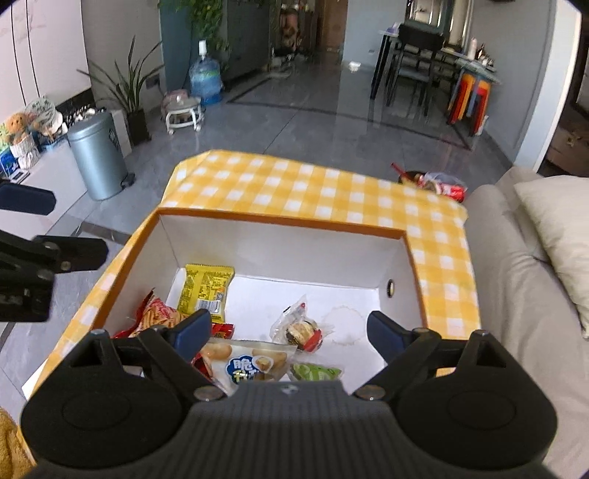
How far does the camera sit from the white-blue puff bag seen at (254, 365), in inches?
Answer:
Roughly 9.5 inches.
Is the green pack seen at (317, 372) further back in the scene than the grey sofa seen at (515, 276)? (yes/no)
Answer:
No
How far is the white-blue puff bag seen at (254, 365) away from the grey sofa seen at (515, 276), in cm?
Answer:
56.0 centimetres or so.
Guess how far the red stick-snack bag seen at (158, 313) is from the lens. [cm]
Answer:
Maybe 24.7 centimetres.
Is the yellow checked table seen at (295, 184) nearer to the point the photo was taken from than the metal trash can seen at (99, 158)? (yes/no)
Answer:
Yes
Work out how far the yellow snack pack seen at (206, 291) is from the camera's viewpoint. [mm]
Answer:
340 millimetres, roughly.
